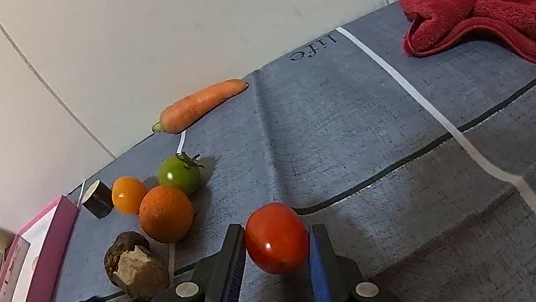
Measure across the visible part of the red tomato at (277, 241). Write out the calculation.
True span ~ 2.8 cm
Edge pixels: (260, 207), (291, 269)
Span in the image = sqrt((291 - 260)**2 + (269 - 207)**2) = 69 px
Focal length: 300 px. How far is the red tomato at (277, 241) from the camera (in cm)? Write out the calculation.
Depth = focal length * true span / span in the image = 300 * 2.8 / 69 = 12.2 cm
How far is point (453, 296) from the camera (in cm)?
8.9
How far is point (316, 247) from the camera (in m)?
0.103
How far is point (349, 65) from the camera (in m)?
0.235
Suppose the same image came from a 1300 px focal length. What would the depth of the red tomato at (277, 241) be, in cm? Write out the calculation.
Depth = focal length * true span / span in the image = 1300 * 2.8 / 69 = 52.8 cm
